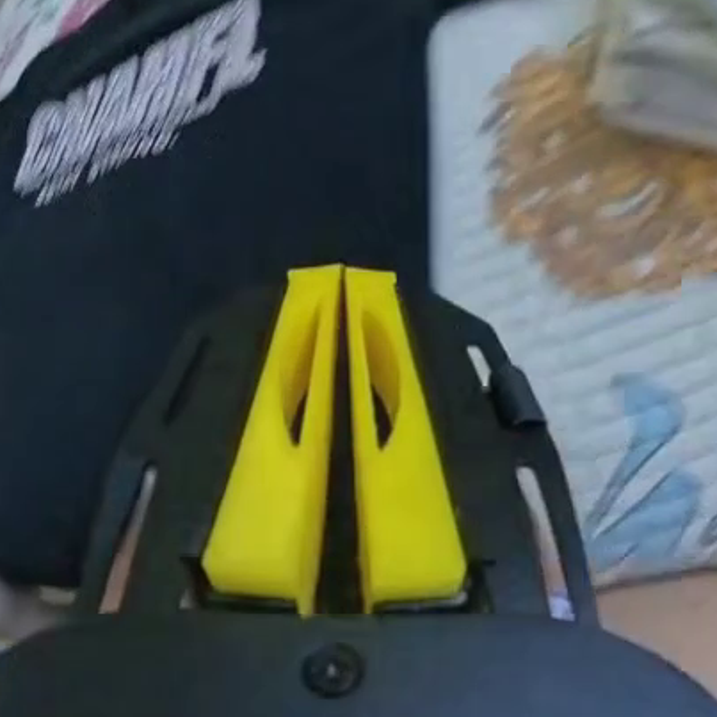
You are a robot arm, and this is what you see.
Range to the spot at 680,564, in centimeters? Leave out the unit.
17.8

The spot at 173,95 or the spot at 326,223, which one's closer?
spot at 326,223

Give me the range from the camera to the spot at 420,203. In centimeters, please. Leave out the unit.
24.0

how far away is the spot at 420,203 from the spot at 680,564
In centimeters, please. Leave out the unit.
20.5

